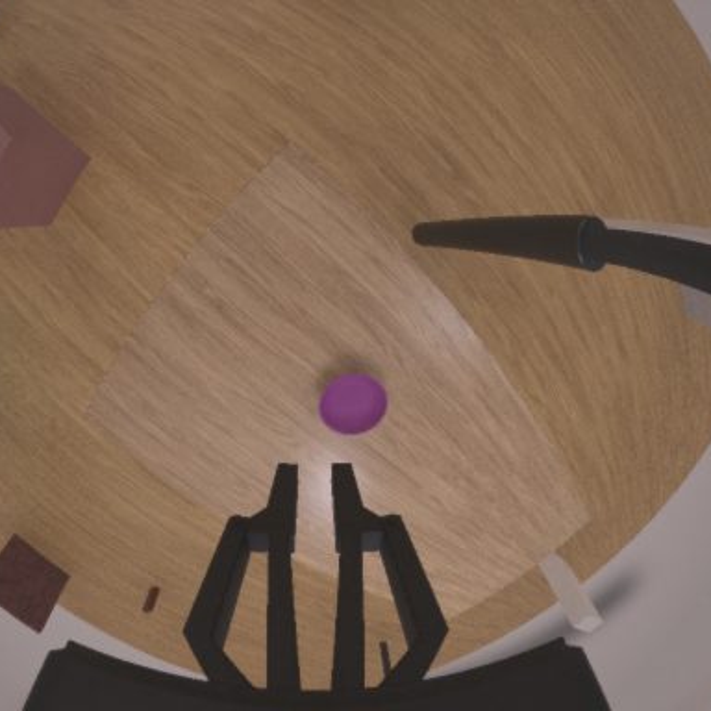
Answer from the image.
left or right from the jaws to the bowl @ 352,404: Right.
left or right from the jaws to the point at 237,456: Left.
left or right from the jaws to the point at 458,315: Right.
